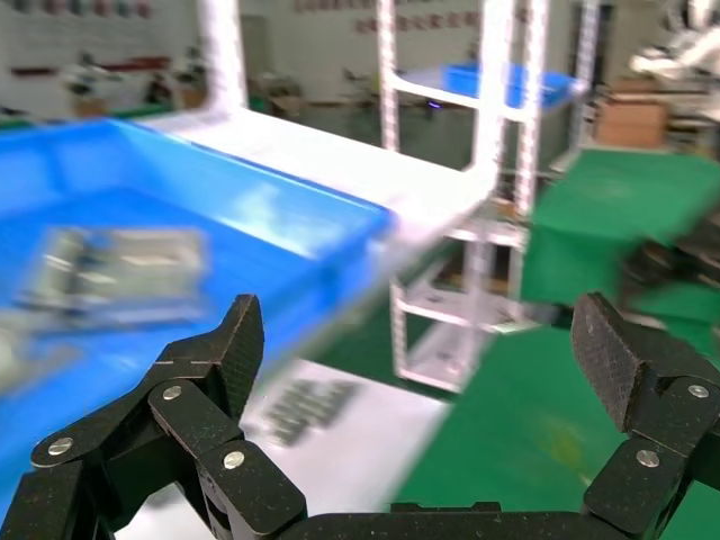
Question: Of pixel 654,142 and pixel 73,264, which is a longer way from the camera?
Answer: pixel 654,142

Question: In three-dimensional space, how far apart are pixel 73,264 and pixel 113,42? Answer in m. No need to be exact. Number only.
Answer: 6.1

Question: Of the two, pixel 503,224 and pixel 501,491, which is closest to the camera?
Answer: pixel 501,491

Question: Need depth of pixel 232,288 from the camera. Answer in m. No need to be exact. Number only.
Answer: 0.4

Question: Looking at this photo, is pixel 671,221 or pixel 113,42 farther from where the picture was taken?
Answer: pixel 113,42

